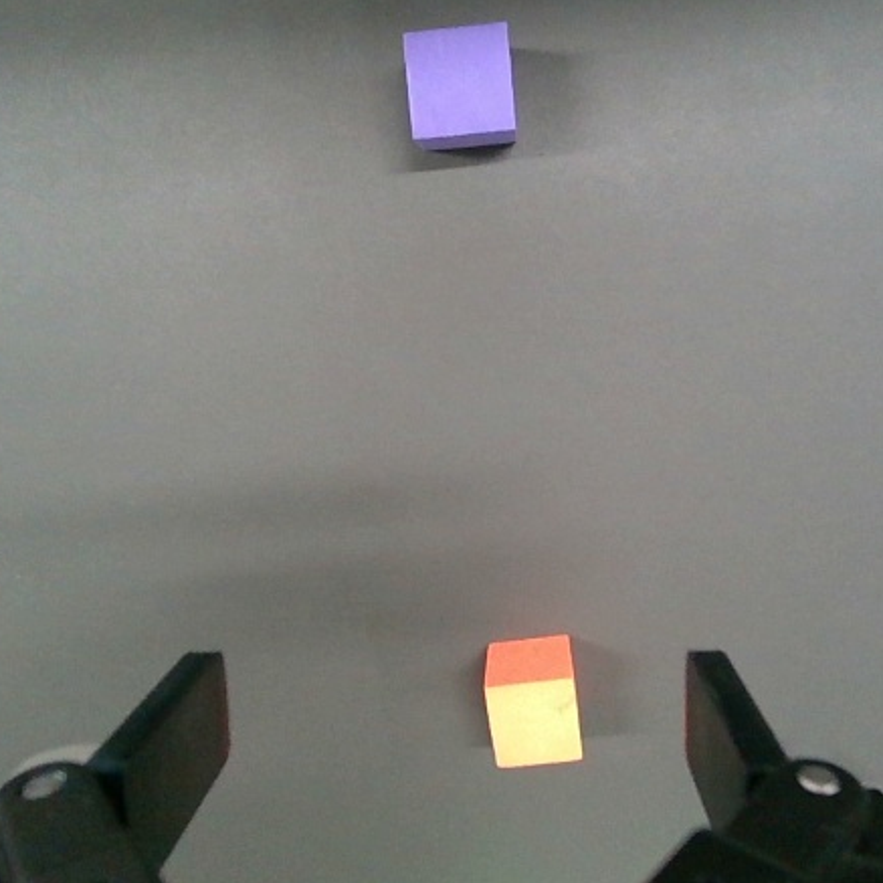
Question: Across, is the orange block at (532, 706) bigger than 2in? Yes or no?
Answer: Yes

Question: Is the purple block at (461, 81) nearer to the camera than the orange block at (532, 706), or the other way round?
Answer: The purple block

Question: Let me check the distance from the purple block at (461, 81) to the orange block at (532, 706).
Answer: 403mm

